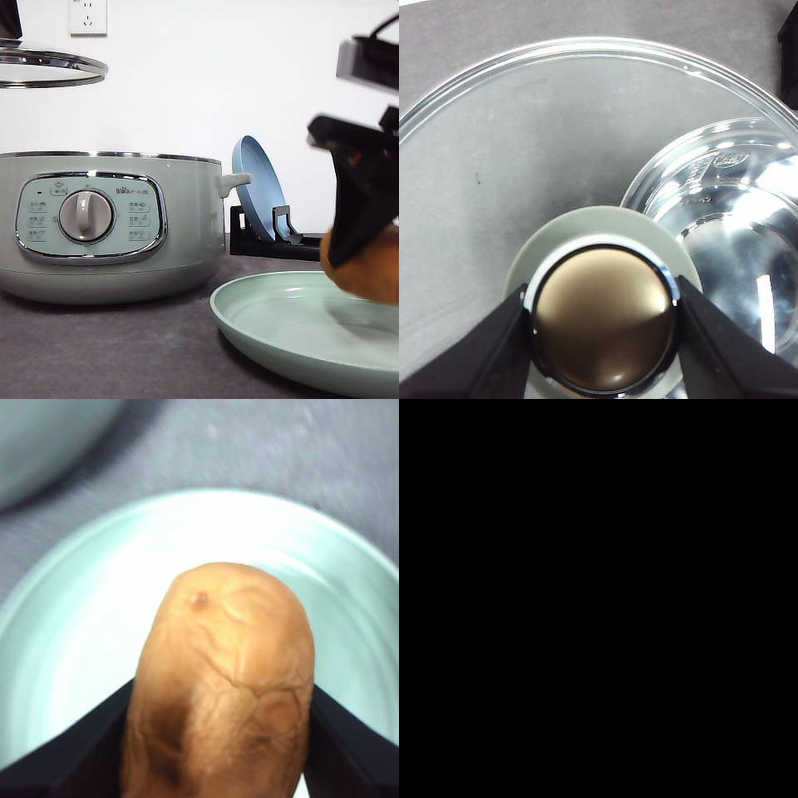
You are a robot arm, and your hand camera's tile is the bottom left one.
I want to know how far the plate at pixel (48,648) is from the camera. Reply in plain English.
Estimated at 18.6 centimeters.
Depth reading at the potato at pixel (219,682)? Reply in plain English.
That's 8.7 centimeters.
how far away is the plate at pixel (48,648) from the potato at pixel (219,682)
Reply in plain English.
I get 12.6 centimeters.
how far away is the point at (53,626) from the camera in this shot
Reply in plain English.
It's about 18.7 centimeters away.
